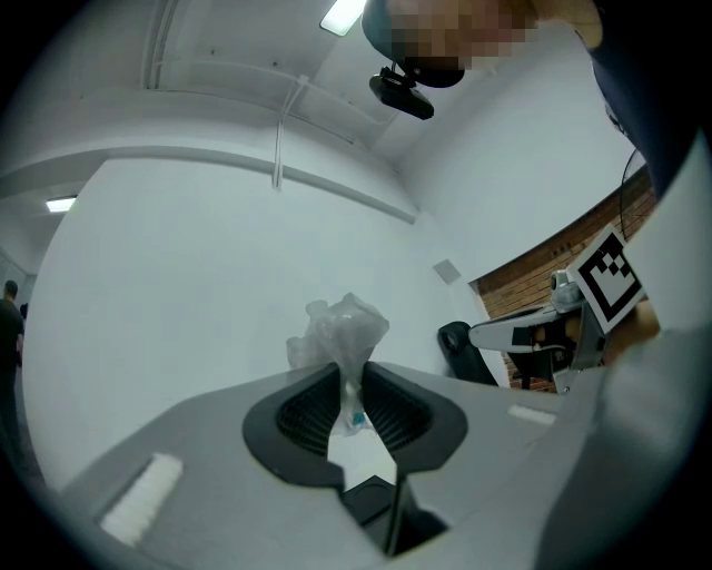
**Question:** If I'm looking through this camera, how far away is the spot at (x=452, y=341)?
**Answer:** Roughly 33.7 inches from the viewpoint.

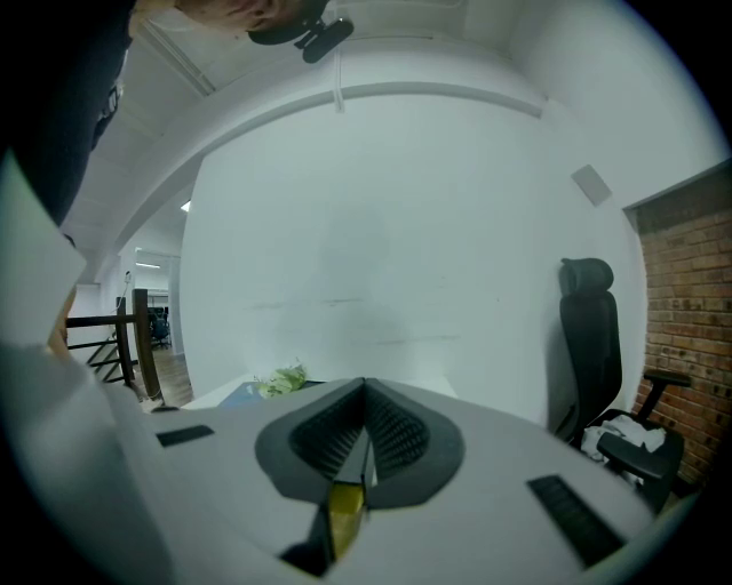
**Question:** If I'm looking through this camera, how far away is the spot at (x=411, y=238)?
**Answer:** Roughly 22.0 inches from the viewpoint.

